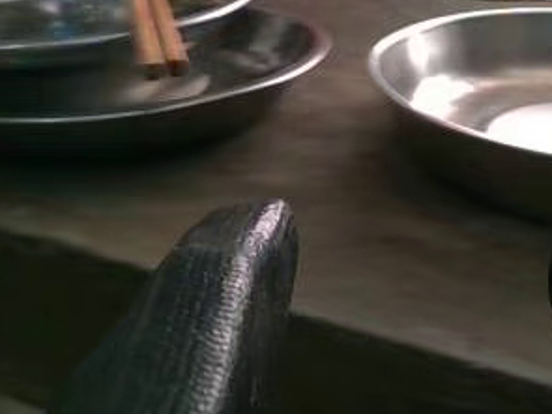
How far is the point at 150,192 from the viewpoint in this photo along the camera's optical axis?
0.271 meters

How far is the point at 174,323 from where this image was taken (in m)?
0.070

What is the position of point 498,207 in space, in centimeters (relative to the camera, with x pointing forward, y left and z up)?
(24.9, -7.5, 0.0)

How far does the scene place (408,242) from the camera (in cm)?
23.3

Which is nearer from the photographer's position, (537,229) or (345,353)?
(345,353)

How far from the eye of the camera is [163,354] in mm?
66

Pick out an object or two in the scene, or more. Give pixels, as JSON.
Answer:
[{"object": "plates", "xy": [79, 36]}]

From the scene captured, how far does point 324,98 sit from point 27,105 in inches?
5.07

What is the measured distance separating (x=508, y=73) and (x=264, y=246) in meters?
0.283

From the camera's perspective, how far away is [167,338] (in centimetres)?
6.8

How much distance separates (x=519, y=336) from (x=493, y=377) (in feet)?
0.050

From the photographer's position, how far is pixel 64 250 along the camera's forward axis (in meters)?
0.243

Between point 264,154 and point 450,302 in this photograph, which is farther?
point 264,154

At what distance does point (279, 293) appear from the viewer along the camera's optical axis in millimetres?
90

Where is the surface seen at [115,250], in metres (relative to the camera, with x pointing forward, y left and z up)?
(0.237, 0.047, -0.012)

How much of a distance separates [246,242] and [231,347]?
0.019m

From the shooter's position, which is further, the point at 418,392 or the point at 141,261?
the point at 141,261

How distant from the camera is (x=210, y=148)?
0.992ft
